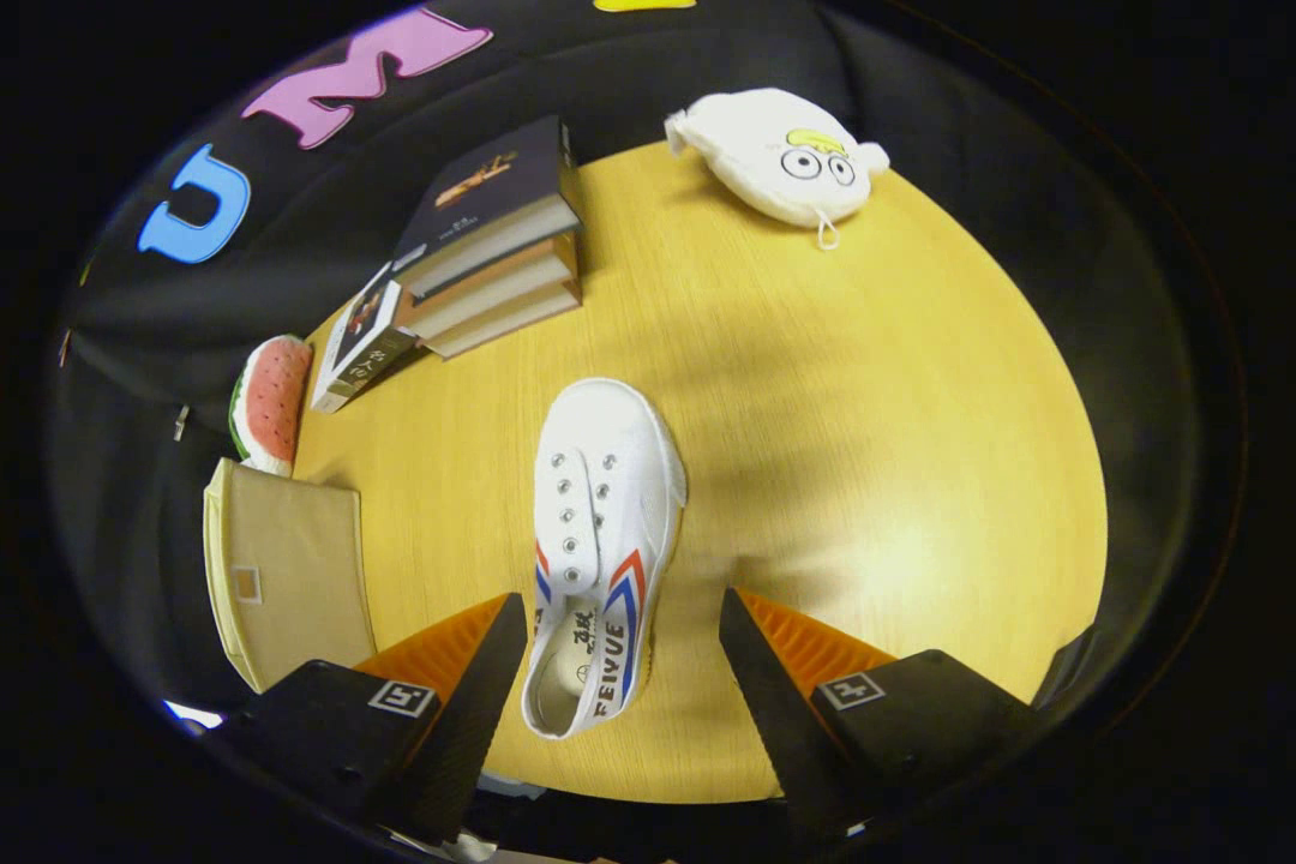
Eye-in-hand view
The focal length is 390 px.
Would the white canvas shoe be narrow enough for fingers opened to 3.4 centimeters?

Nope

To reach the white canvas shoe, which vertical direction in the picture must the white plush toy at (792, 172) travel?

down

